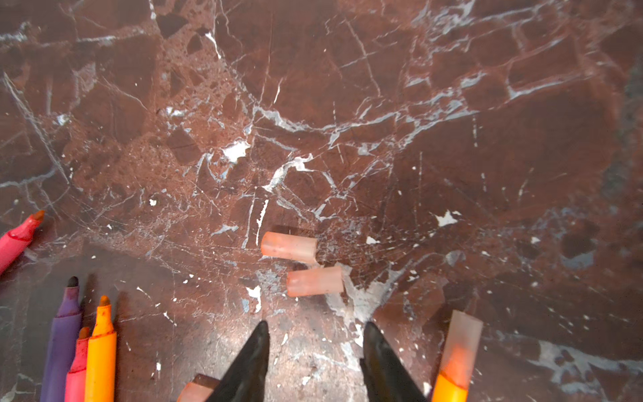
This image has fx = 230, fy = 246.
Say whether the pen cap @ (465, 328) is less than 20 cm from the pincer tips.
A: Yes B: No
A
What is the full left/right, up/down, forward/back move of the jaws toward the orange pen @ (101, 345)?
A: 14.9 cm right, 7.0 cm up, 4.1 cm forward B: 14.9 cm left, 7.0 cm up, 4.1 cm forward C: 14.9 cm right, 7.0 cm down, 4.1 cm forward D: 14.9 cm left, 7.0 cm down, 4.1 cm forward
D
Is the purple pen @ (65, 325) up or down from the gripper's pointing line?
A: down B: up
A
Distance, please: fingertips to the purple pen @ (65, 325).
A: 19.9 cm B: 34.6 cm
A
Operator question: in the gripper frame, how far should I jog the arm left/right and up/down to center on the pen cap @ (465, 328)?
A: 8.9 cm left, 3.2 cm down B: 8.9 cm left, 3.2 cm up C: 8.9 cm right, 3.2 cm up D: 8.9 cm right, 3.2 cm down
D
